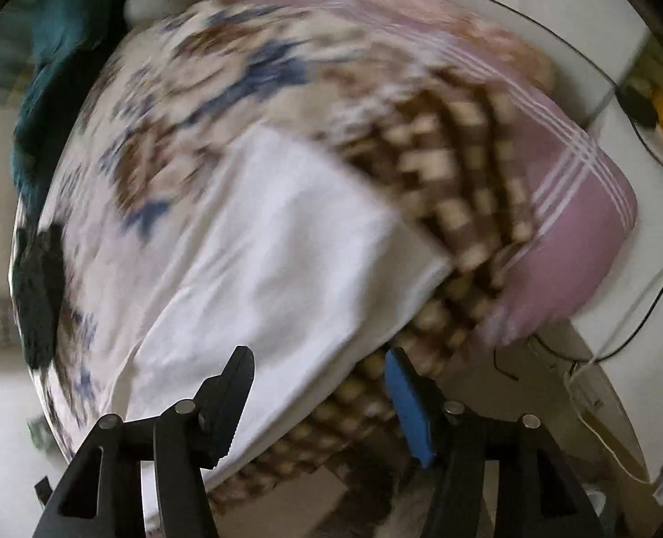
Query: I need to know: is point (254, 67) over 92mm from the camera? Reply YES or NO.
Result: YES
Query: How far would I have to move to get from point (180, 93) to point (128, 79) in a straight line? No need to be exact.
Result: ~201mm
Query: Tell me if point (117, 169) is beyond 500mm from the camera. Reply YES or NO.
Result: NO
